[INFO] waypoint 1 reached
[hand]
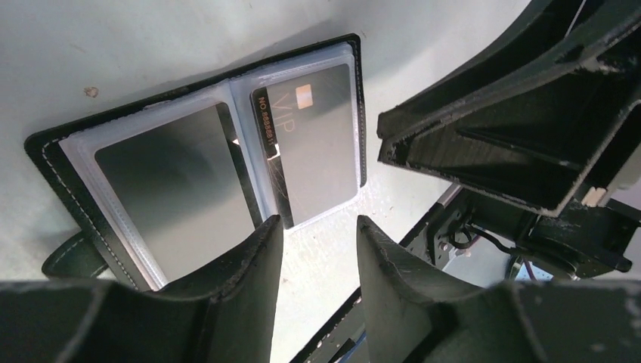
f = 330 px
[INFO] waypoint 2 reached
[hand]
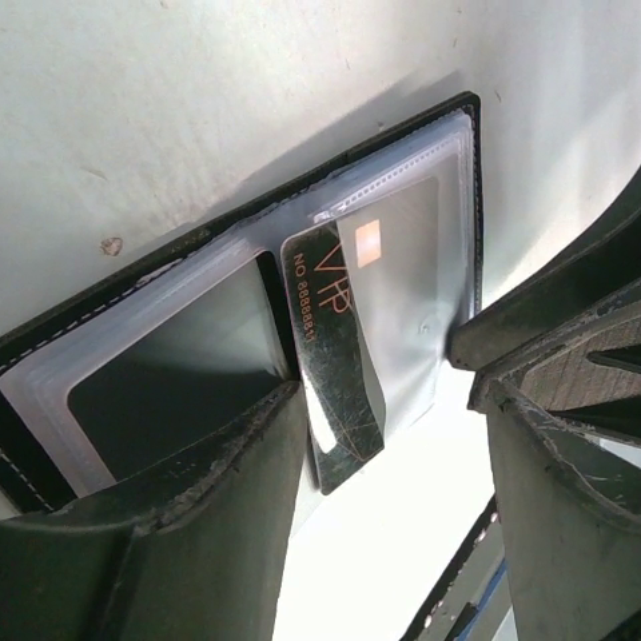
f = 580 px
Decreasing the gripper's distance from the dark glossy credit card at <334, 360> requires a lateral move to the left.
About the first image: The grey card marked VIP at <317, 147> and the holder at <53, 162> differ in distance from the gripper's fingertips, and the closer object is the grey card marked VIP.
